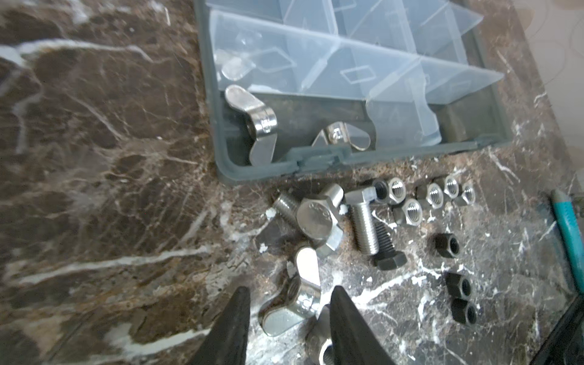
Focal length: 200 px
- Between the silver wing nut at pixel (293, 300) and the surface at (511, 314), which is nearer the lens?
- the silver wing nut at pixel (293, 300)
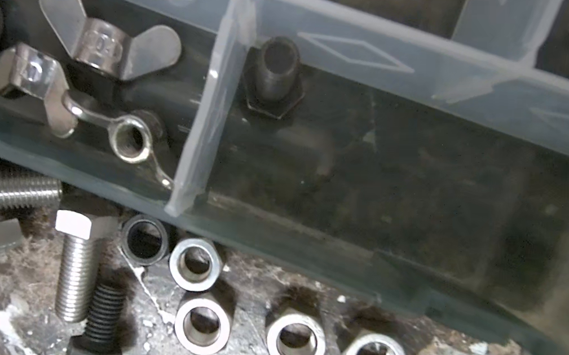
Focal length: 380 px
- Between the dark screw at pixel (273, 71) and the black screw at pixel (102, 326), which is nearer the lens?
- the dark screw
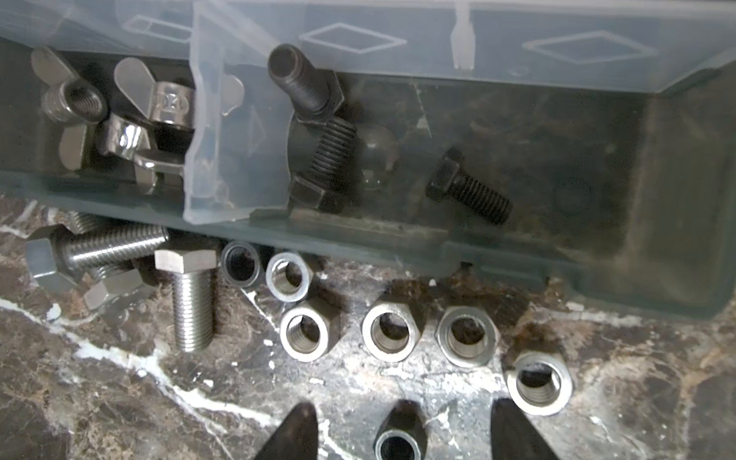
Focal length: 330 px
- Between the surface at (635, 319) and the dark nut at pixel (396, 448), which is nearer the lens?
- the surface at (635, 319)
